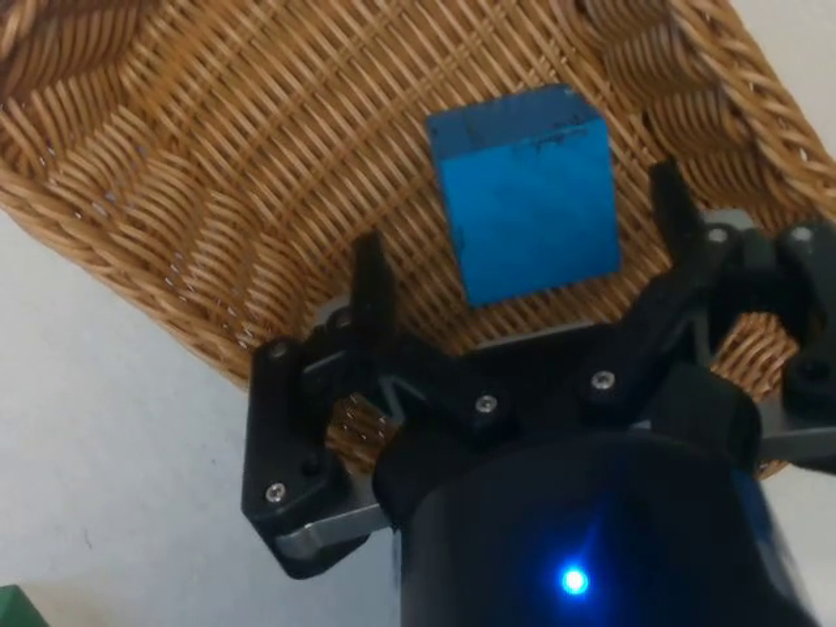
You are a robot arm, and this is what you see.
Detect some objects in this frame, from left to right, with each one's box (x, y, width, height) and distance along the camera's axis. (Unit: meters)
brown wicker basket: [0, 0, 836, 381], 0.283 m
blue cube: [427, 85, 193, 221], 0.230 m

